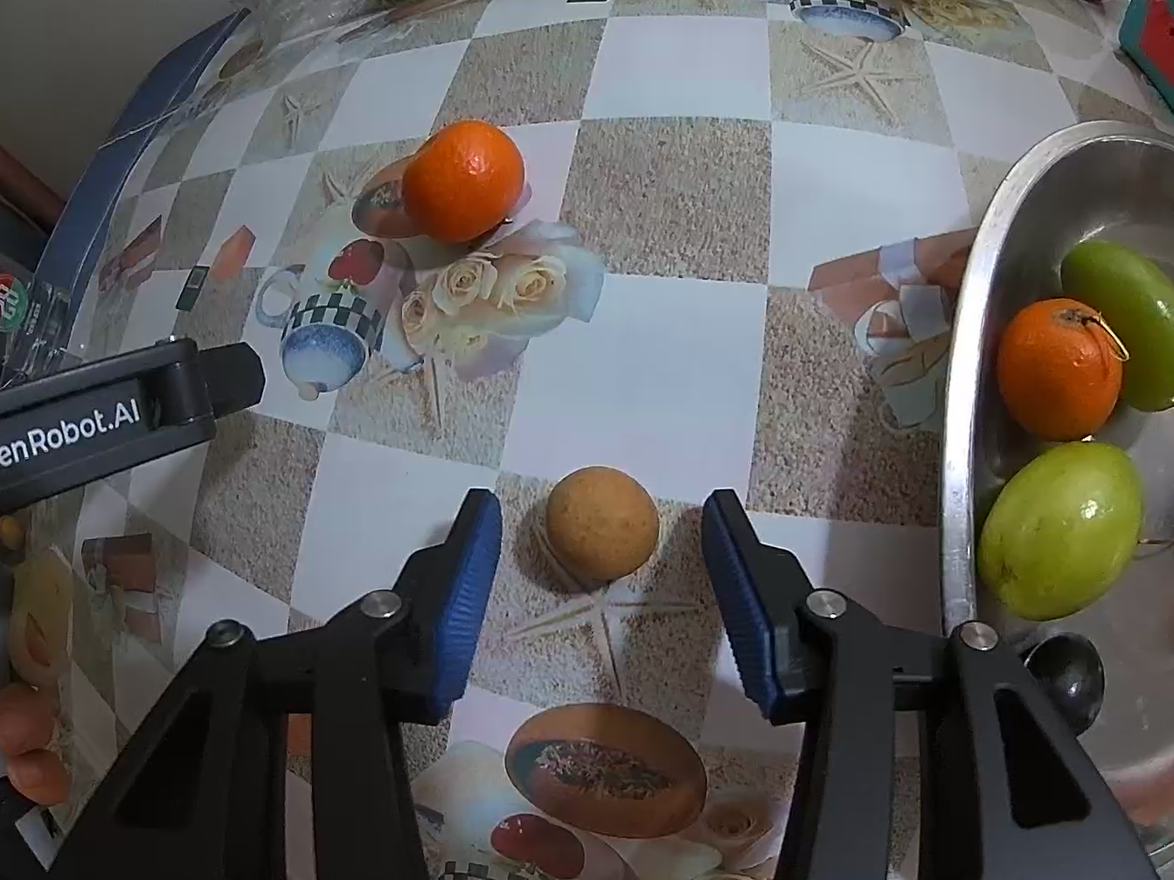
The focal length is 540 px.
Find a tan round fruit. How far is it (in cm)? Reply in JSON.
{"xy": [600, 516], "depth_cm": 11.4}
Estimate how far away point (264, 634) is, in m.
0.144
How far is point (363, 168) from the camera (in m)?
0.204
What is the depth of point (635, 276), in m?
0.155
